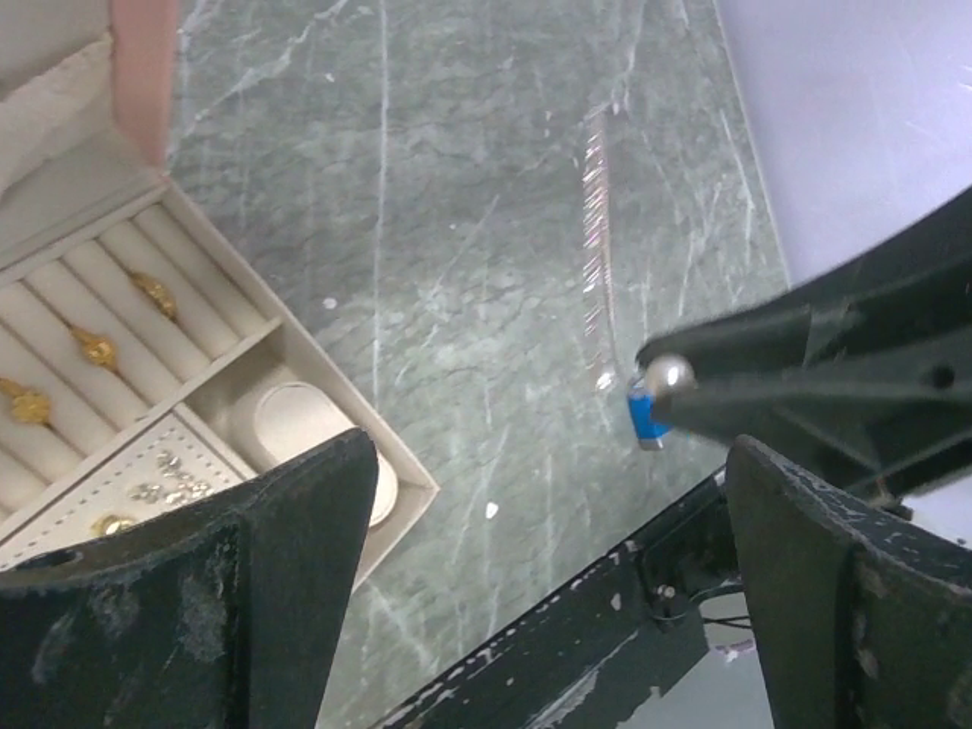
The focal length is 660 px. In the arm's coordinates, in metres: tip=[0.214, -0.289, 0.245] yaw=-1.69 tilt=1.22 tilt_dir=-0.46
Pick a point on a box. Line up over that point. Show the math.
Box: pixel (132, 368)
Going straight down, the gripper lands at: (234, 470)
Gap right in the image ≈ -0.057 m
Gap up in the image ≈ 0.033 m
Image right, in the arm's axes = (cos(yaw), sin(yaw)) = (cos(-1.69), sin(-1.69)) = (-0.119, -0.993)
Image up, in the arm's axes = (-sin(yaw), cos(yaw)) = (0.993, -0.119)
Move = gap right × image right + gap up × image up = -0.057 × (-0.119, -0.993) + 0.033 × (0.993, -0.119) = (0.040, 0.053) m
New position = tip + move = (0.214, -0.289) + (0.040, 0.053) = (0.254, -0.236) m
Length of the move = √(0.040² + 0.053²) = 0.066 m
Lined up before the move (within 0.02 m)? 0.066 ≥ 0.02, so no
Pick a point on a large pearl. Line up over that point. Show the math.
Large pearl: pixel (669, 375)
Going straight down, the gripper lands at: (234, 470)
Gap right in the image ≈ 0.054 m
Gap up in the image ≈ 0.025 m
Image right, in the arm's axes = (cos(yaw), sin(yaw)) = (cos(-1.69), sin(-1.69)) = (-0.119, -0.993)
Image up, in the arm's axes = (-sin(yaw), cos(yaw)) = (0.993, -0.119)
Move = gap right × image right + gap up × image up = 0.054 × (-0.119, -0.993) + 0.025 × (0.993, -0.119) = (0.018, -0.057) m
New position = tip + move = (0.214, -0.289) + (0.018, -0.057) = (0.232, -0.346) m
Length of the move = √(0.018² + (-0.057)²) = 0.060 m
Lined up before the move (within 0.02 m)? 0.060 ≥ 0.02, so no
